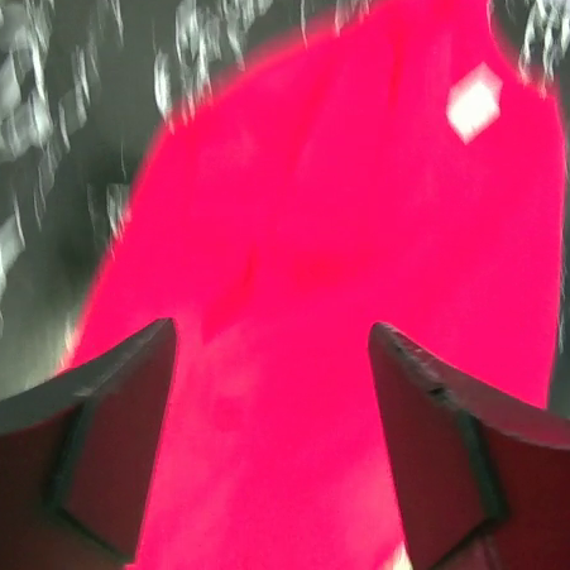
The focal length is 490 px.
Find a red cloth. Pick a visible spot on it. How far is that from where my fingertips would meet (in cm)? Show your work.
Where the fingertips would meet: pixel (272, 335), depth ≈ 14.9 cm
Red cloth: pixel (320, 206), depth ≈ 37.6 cm
Ahead = object depth − fingertip depth = 37.6 − 14.9 = 22.7 cm
Right of the fingertips ≈ 3.4 cm
Down from the fingertips ≈ -6.8 cm
Distance = √(ahead² + right² + down²) = √(22.7² + 3.4² + (-6.8)²) = 23.9 cm
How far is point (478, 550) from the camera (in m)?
0.074
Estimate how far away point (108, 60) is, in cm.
35.4
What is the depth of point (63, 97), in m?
0.346
